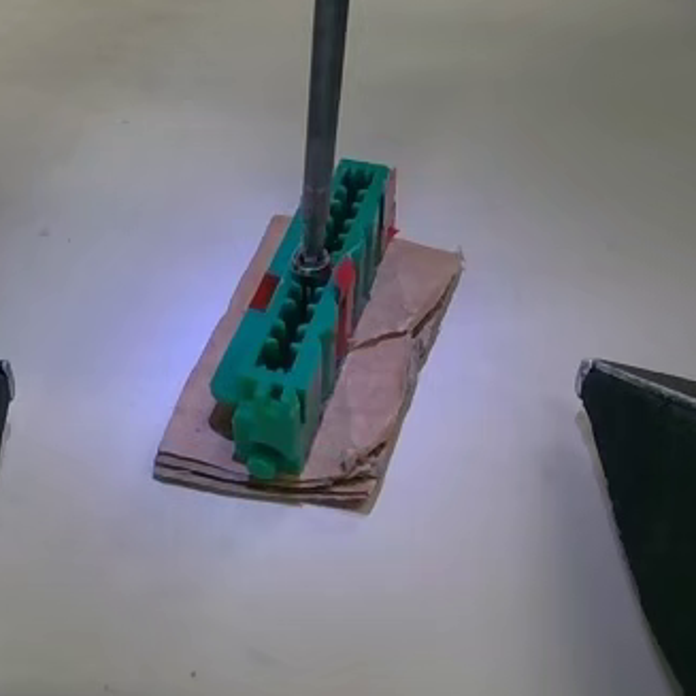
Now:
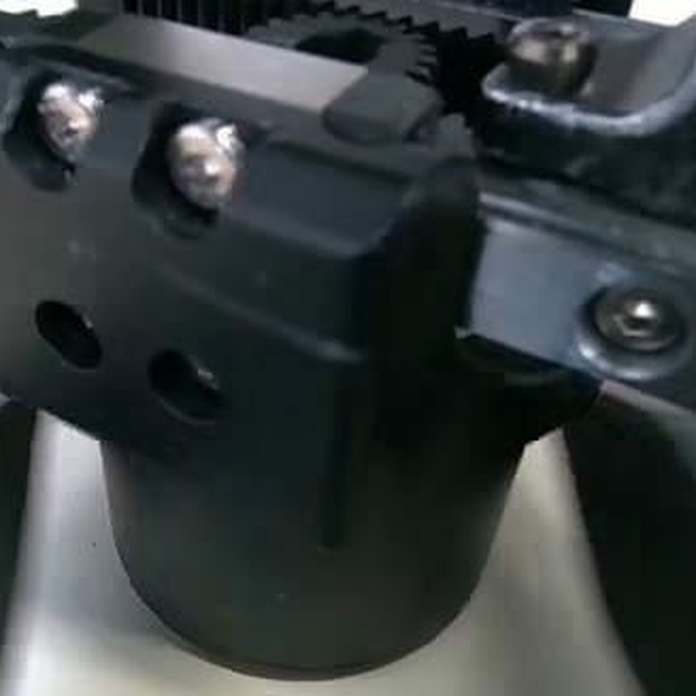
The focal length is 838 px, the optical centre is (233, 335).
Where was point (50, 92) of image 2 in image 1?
out of view
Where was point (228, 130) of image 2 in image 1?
out of view
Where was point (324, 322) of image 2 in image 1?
out of view
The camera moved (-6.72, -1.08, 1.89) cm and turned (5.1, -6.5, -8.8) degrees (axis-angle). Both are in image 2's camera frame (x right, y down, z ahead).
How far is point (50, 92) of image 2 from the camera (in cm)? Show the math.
Match in image 1: out of view, so can't triangulate
Depth by eye ~ 5.6 cm
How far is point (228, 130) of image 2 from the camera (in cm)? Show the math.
Match in image 1: out of view, so can't triangulate
Depth by eye ~ 5.0 cm
